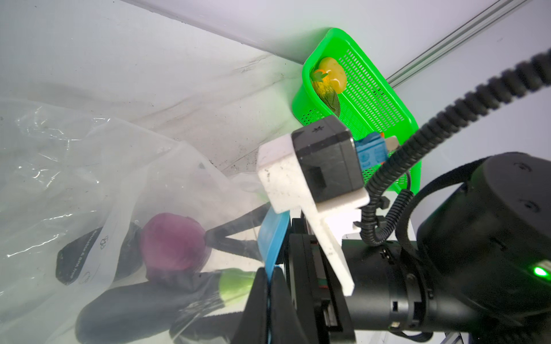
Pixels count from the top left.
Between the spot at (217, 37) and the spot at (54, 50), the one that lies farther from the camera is the spot at (217, 37).
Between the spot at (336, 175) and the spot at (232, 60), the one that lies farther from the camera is the spot at (232, 60).
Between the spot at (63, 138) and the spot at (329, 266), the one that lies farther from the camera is the spot at (63, 138).
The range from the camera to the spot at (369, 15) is 0.45 meters.
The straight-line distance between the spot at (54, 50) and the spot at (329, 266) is 0.41 meters.
